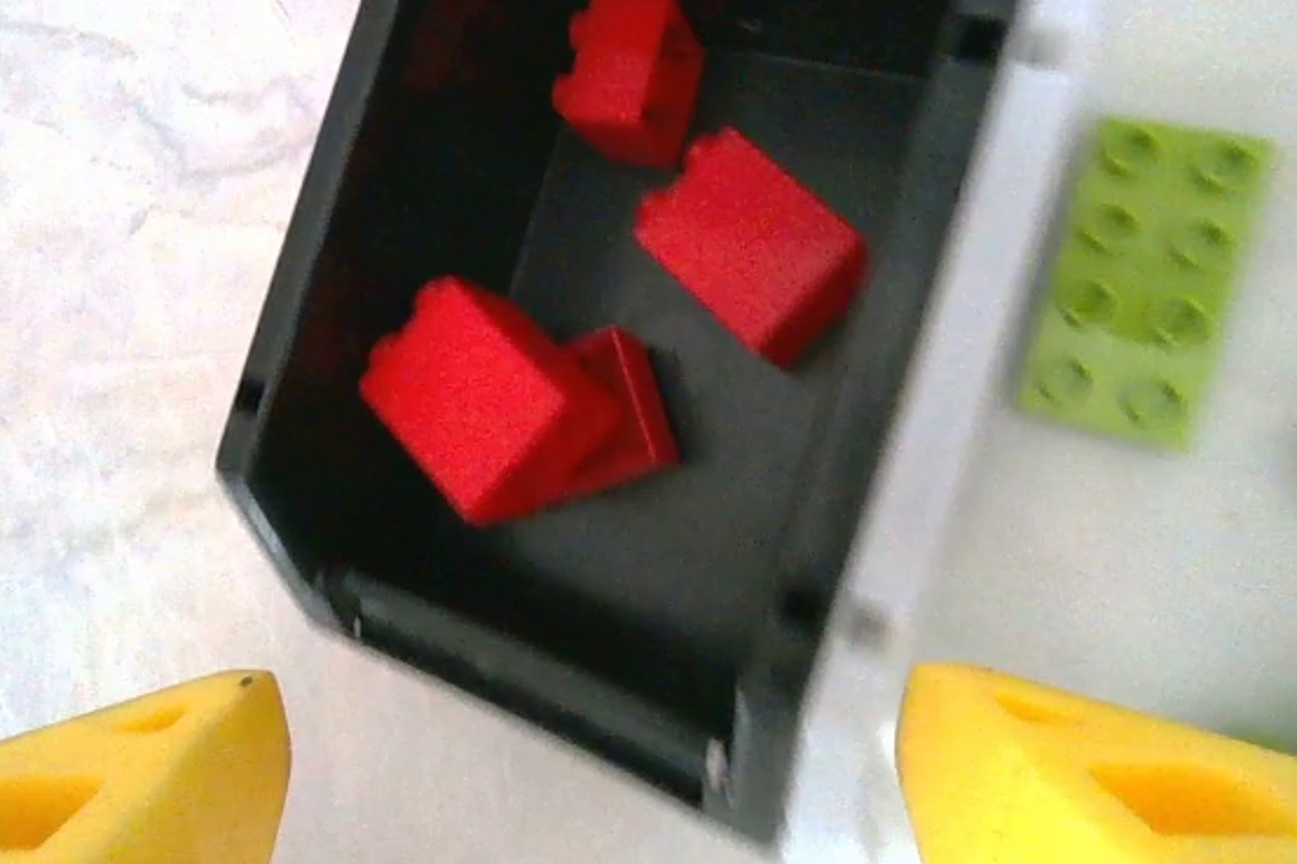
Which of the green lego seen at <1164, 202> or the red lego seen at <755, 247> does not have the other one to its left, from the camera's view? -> the red lego
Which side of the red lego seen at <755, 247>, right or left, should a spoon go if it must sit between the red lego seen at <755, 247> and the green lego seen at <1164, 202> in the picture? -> right
